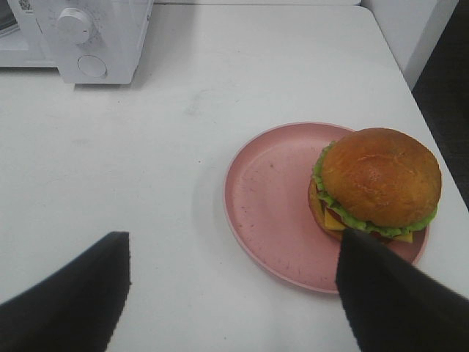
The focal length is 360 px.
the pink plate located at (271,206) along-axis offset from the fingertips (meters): 0.254
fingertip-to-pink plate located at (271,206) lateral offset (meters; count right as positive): 0.046
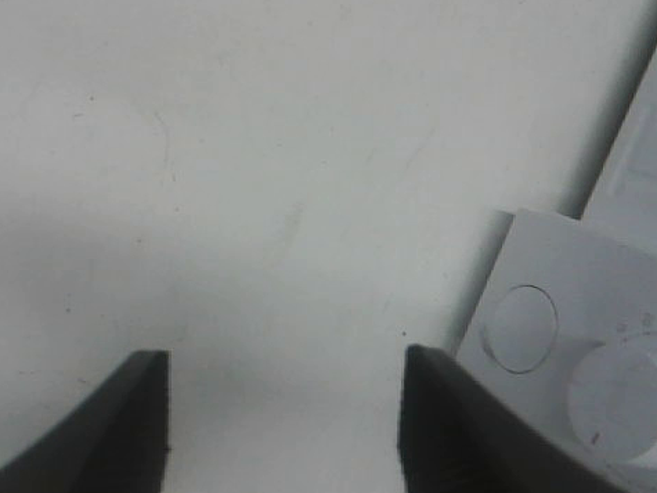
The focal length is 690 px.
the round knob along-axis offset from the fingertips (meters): 0.076
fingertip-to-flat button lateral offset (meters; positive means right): 0.101
